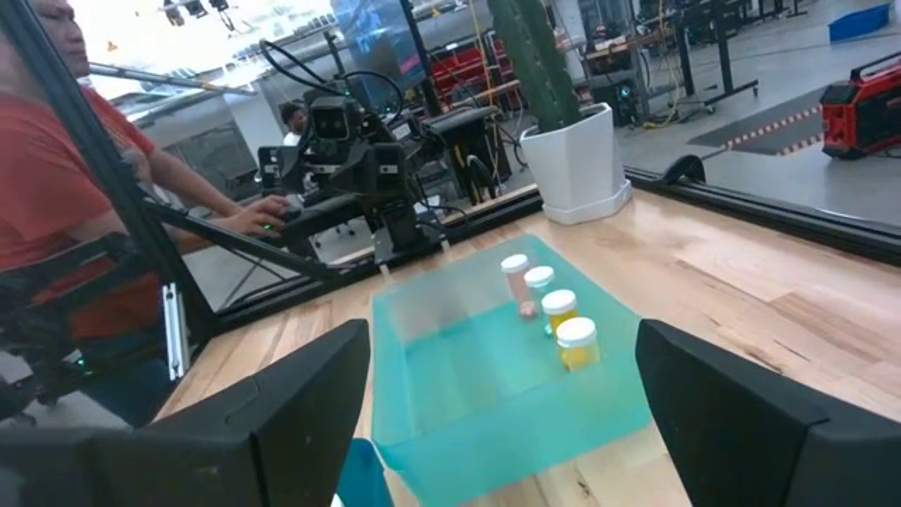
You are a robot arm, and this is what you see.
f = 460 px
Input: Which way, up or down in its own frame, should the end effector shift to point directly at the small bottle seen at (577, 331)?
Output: Down
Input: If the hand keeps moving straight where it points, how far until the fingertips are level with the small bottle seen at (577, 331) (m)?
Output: About 0.180 m
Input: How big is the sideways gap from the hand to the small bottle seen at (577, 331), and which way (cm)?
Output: Right 7.2 cm
